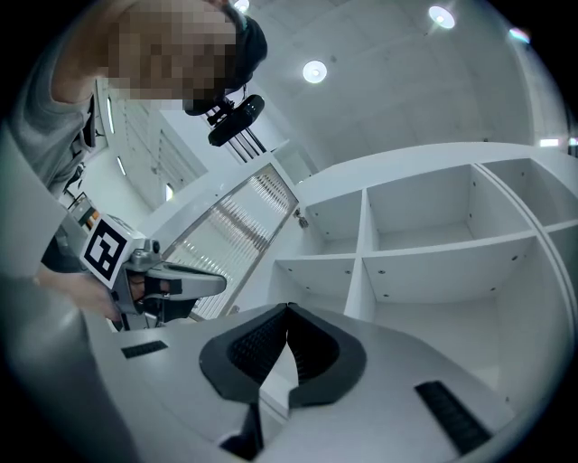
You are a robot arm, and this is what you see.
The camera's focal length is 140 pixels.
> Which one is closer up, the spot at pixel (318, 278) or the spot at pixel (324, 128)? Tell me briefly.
Going with the spot at pixel (318, 278).
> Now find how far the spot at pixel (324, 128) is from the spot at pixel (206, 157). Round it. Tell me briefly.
About 3.4 m.
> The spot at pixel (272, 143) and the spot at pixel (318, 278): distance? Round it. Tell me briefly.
It comes to 3.3 m.
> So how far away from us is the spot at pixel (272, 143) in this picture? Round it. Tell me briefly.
That's 2.8 m.
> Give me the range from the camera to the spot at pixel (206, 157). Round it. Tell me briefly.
Maybe 1.4 m.
